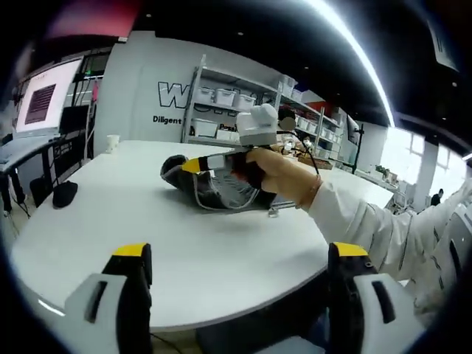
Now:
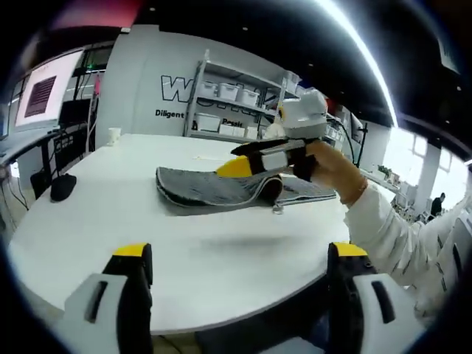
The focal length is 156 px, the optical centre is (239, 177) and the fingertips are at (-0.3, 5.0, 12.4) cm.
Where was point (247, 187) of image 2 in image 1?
[243, 192]
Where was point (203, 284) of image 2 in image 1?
[202, 282]
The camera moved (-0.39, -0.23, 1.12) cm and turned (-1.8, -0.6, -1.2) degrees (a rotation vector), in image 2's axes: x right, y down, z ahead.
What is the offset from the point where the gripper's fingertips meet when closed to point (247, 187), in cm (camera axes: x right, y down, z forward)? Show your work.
In image 1: (243, 192)
Lens distortion: small
Without the rotation = (243, 192) rotated by (1.8, 0.6, 1.2) degrees = (244, 187)
Parallax in x = 244 - 247 = -3 px, too small to triangulate
Depth ≈ 38.7 cm
Right of the camera ≈ 2.1 cm
Down from the camera ≈ 2.6 cm
From the fingertips = (right, down, depth) - fingertips = (2.1, 2.6, 38.7) - (-0.3, 5.0, 12.4) = (2.4, -2.4, 26.3) cm
Is that point where the fingertips would close? no
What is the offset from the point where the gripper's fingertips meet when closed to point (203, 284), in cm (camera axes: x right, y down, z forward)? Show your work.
In image 1: (202, 282)
Lens distortion: noticeable, but triangulation still works here
Without the rotation = (202, 282) rotated by (1.8, 0.6, 1.2) degrees = (202, 274)
Parallax in y = 274 - 284 = -10 px
Pixels from centre = 274 - 177 = 97 px
Depth = (focal length × move down - pixels from centre × move ahead) / parallax = (156 × (-0.23) - 97 × 1.12) / (-10) = (-35.88 - 108.64) / (-10) = -144.52 / (-10) = 14.5 cm
Right of the camera ≈ -4.0 cm
Down from the camera ≈ 12.3 cm
From the fingertips = (right, down, depth) - fingertips = (-4.0, 12.3, 14.5) - (-0.3, 5.0, 12.4) = (-3.7, 7.3, 2.1) cm
Is that point where the fingertips would close? no
